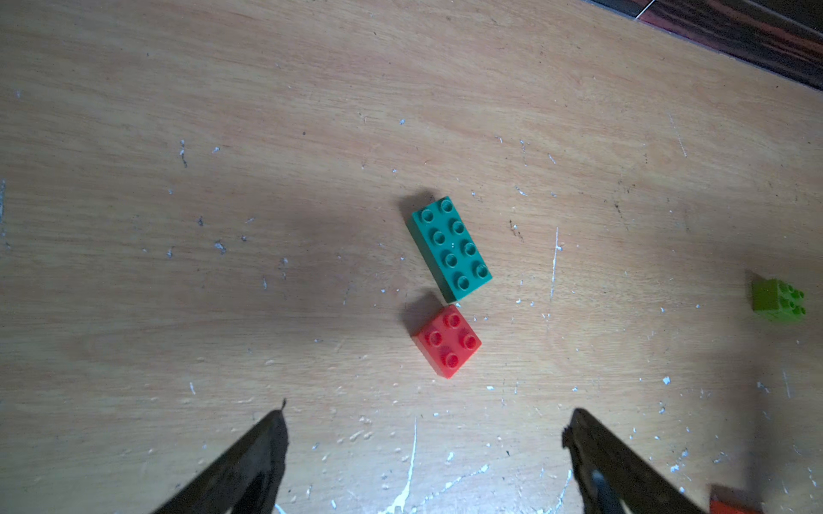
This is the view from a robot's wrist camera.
Q: What distance along the pointing axis separates the jaws from the small red brick at pixel (448, 341)? [inches]
A: 3.2
Q: Determine the left-right offset of the small red brick at pixel (448, 341) from the fingertips. [inches]
A: right: 0.7
